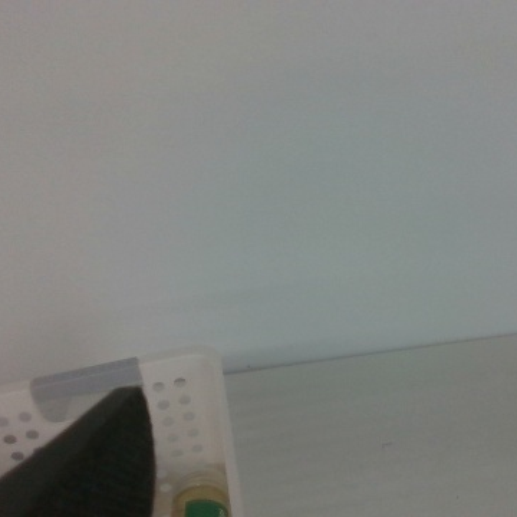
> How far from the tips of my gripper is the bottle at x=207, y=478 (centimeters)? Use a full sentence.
The gap from the gripper tips to the bottle at x=207, y=478 is around 40.1 cm.
